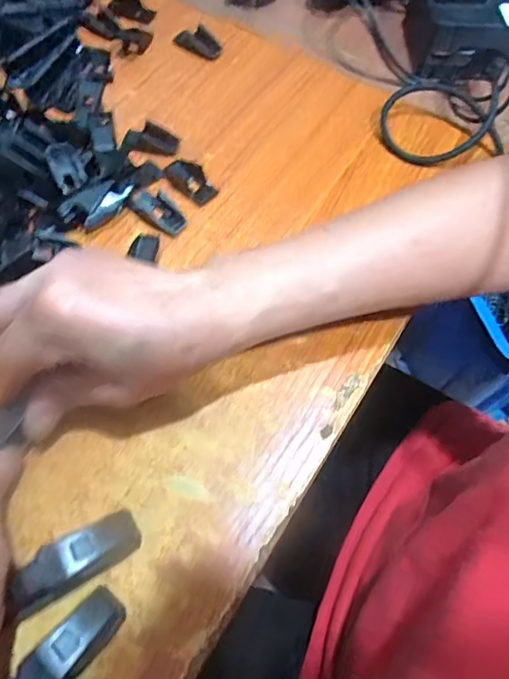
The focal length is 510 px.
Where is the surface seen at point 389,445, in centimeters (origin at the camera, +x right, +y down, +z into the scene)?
(12.7, 10.0, 47.9)

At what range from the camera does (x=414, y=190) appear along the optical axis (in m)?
0.277

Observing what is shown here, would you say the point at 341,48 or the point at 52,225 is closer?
the point at 52,225

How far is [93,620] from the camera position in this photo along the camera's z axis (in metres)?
0.224

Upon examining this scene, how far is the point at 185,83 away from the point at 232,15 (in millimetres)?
95

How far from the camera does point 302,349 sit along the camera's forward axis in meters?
0.301

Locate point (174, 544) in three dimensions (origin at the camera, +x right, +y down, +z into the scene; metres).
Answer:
(-0.040, 0.102, 0.255)

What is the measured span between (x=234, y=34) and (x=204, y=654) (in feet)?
1.461

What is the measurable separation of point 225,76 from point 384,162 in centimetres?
14.6

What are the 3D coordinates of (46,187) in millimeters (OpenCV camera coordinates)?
(-138, -101, 335)

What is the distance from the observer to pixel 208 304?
0.776 feet

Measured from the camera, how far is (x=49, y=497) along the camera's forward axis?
0.265 m

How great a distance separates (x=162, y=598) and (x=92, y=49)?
0.408 m

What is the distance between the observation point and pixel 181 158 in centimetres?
36.2

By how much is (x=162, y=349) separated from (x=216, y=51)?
0.989ft

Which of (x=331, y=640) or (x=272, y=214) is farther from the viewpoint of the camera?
(x=331, y=640)

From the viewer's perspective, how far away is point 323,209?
0.356 meters

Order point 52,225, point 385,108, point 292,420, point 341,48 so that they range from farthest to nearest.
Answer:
point 341,48, point 385,108, point 52,225, point 292,420

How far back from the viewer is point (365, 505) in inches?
18.02

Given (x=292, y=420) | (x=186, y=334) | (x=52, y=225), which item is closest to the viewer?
(x=186, y=334)

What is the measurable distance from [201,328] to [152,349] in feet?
0.080

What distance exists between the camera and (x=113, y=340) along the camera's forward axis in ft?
0.731

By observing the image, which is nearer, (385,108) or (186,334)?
(186,334)
